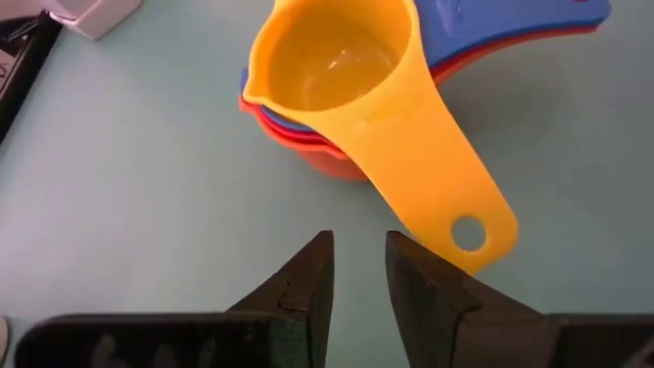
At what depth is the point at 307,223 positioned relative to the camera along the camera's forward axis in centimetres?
18.1

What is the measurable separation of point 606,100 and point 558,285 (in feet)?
0.276

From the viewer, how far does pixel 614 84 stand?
0.474 feet

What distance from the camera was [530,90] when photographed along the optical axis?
15.8cm

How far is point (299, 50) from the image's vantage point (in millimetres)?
159

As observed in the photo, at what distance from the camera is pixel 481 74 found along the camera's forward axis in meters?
0.170

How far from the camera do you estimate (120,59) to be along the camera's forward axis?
1.059ft

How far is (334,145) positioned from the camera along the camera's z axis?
0.129 metres

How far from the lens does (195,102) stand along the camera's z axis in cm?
25.4

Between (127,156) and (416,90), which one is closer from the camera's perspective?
(416,90)

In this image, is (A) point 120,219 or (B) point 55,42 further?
(B) point 55,42

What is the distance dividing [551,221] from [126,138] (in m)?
0.302

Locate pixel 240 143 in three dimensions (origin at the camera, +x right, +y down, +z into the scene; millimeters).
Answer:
(-60, -29, 221)

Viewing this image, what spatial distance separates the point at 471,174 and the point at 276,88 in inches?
3.68

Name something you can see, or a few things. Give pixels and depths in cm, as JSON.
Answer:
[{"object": "blue cup", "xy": [531, 30], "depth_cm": 11.5}, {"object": "yellow handle", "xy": [469, 234], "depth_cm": 14.7}, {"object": "yellow cup", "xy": [337, 71], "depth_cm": 16.6}]

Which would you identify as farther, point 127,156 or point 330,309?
point 127,156

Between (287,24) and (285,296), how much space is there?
130mm

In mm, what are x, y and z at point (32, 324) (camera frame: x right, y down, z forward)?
(-220, 102, 243)
